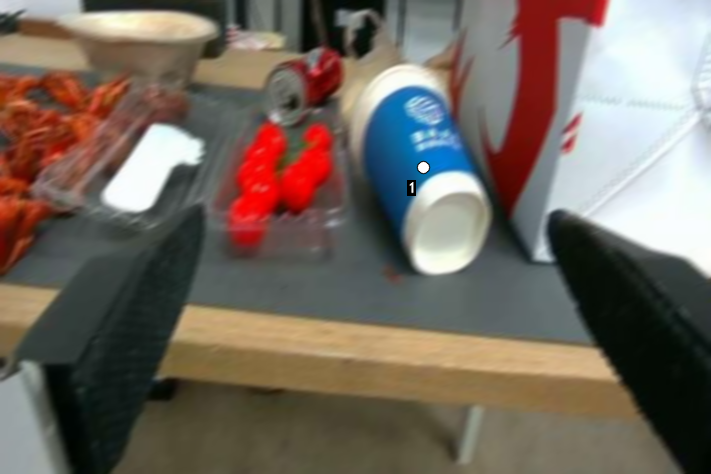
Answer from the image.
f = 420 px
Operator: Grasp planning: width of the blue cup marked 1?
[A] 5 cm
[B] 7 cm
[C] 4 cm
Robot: B
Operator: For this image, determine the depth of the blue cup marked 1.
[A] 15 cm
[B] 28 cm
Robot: B
